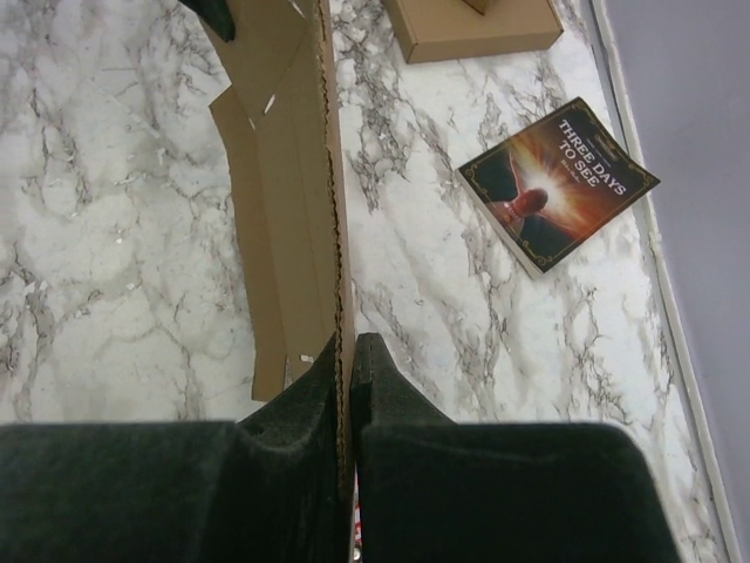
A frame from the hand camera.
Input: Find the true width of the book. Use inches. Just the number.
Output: 5.6
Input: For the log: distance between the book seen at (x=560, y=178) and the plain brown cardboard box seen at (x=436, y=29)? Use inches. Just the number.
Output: 8.6
